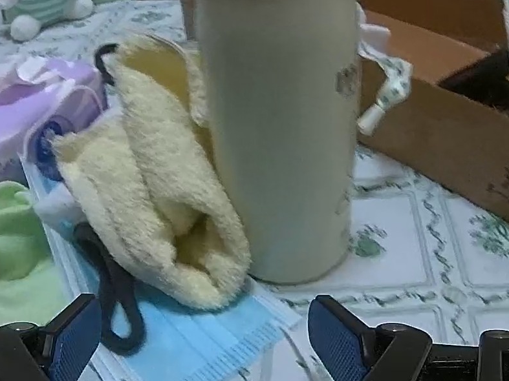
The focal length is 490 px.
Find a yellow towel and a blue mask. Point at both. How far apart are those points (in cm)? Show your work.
Yellow towel: at (154, 186), depth ≈ 21.8 cm
Blue mask: at (205, 354), depth ≈ 20.7 cm
Offset across the image ≈ 7.8 cm
Depth offset = 21.8 − 20.7 = 1.1 cm
Straight-line distance = √(offset across the image² + depth offset²) = √(7.8² + 1.1²) = 7.9 cm
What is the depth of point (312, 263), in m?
0.227
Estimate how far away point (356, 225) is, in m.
0.259
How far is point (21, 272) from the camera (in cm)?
24.2
